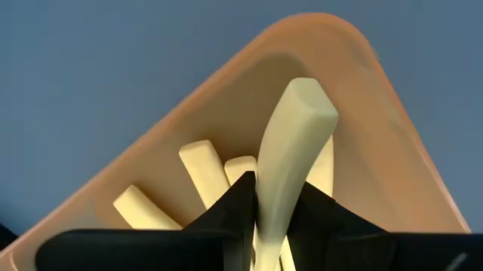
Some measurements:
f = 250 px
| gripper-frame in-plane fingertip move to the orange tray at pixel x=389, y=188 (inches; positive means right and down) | 3.1, 1.0 |
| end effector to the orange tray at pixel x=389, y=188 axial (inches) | 1.3 |
